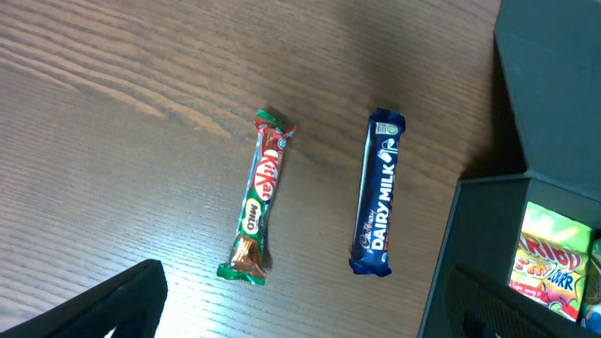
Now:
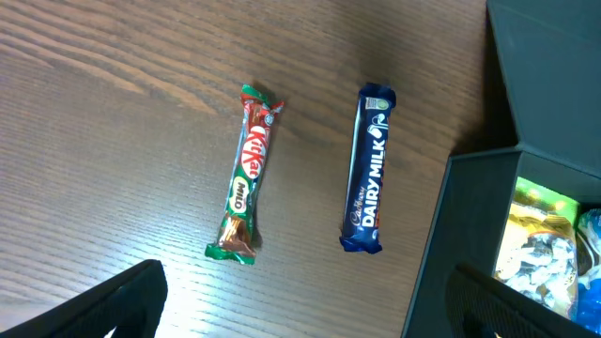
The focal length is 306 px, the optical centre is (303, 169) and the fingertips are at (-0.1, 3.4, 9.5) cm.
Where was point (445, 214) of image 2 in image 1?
[454, 238]
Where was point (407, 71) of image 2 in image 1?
[416, 97]
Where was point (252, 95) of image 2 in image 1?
[266, 119]
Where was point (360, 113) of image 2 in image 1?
[370, 137]
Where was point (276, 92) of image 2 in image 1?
[289, 116]
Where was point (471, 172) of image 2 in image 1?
[481, 197]
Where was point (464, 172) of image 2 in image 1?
[473, 196]
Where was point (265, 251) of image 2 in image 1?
[275, 271]
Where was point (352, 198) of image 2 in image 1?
[362, 221]
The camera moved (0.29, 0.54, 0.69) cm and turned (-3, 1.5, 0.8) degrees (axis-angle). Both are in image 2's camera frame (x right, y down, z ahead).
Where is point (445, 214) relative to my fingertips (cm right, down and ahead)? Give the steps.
Same point in image 1: (454, 238)
Lens distortion: small
With the camera's turn undone = (454, 238) rotated by (3, -1.5, -0.8) degrees = (444, 219)
Shift in y = 219 - 214 = 5 px, too small to triangulate
Depth by eye ~ 27.3 cm
Right of the camera = (x - centre x) * depth / focal length = (445 - 303) * 27.3 / 306 = 12.7 cm
Down from the camera = (y - centre y) * depth / focal length = (214 - 169) * 27.3 / 306 = 4.0 cm
Offset = (right, down, depth) - fingertips = (12.7, 4.0, 27.3) - (-0.1, 3.4, 9.5) = (12.8, 0.6, 17.8) cm
Is that point where the fingertips would close? no
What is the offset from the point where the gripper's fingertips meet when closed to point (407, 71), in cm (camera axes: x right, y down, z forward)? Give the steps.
Same point in image 1: (416, 97)
Lens distortion: small
With the camera's turn undone = (416, 97) rotated by (3, -1.5, -0.8) degrees = (407, 79)
Shift in y = 79 - 71 = 8 px, too small to triangulate
Depth by eye ~ 28.9 cm
Right of the camera = (x - centre x) * depth / focal length = (407 - 303) * 28.9 / 306 = 9.8 cm
Down from the camera = (y - centre y) * depth / focal length = (71 - 169) * 28.9 / 306 = -9.3 cm
Offset = (right, down, depth) - fingertips = (9.8, -9.3, 28.9) - (-0.1, 3.4, 9.5) = (9.9, -12.7, 19.4) cm
Is that point where the fingertips would close? no
